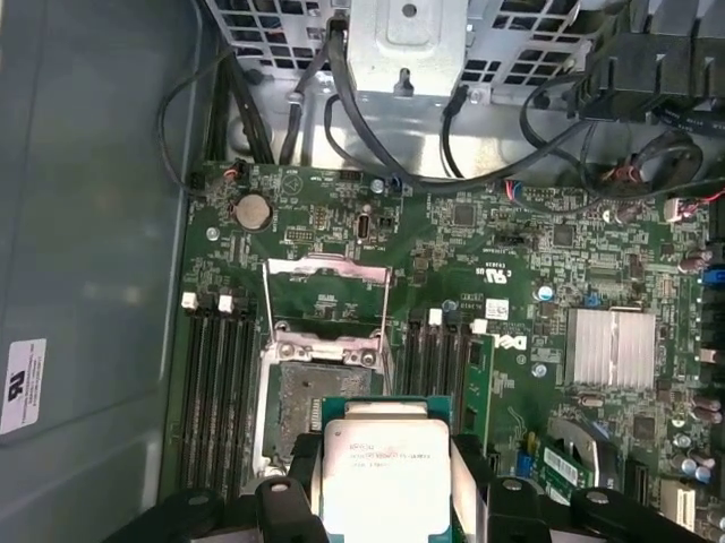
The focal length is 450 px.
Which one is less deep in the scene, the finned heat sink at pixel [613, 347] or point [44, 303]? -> point [44, 303]
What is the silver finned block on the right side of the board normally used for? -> It draws heat away from a chip to keep it cool.
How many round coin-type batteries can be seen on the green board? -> There is one coin-type battery on the board.
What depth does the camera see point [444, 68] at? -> 18.4 centimeters
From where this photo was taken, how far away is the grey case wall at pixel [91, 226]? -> 17.9 centimeters
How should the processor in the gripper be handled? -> By its edges, without touching the contacts.
